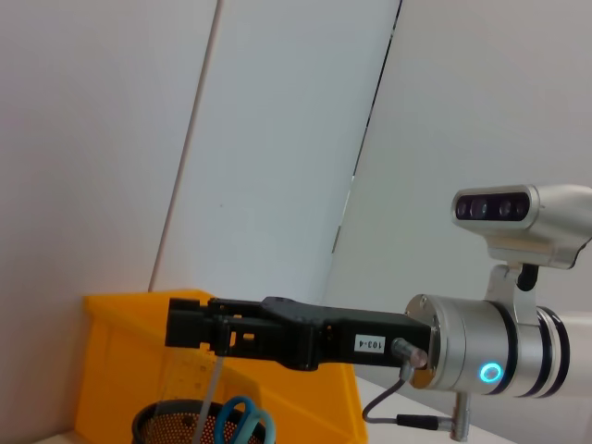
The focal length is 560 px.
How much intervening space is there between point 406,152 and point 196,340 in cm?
56.9

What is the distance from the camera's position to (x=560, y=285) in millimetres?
726

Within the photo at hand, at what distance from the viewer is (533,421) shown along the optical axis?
73.7cm

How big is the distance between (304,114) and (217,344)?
1.371ft

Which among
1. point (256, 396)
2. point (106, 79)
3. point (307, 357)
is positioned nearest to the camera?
point (307, 357)

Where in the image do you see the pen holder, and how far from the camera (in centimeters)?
(171, 424), 34.8 centimeters

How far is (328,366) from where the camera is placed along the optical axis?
0.484 metres

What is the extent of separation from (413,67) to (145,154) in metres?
0.478

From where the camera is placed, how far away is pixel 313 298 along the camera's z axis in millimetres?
846

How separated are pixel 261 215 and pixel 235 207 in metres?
0.055

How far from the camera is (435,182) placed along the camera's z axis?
795 millimetres

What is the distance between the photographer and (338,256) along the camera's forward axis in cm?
85.7

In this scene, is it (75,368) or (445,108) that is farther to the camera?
(445,108)

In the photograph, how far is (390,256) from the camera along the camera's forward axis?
82.1 centimetres

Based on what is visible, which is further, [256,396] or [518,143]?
[518,143]

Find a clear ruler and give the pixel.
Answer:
[210,398]

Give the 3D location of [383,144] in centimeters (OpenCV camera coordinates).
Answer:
(13.8, -11.7, 82.9)

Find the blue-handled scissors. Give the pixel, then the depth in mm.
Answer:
(246, 417), 335 mm

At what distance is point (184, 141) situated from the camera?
513 millimetres

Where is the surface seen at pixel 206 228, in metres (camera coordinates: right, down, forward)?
(-0.085, 0.004, 0.579)
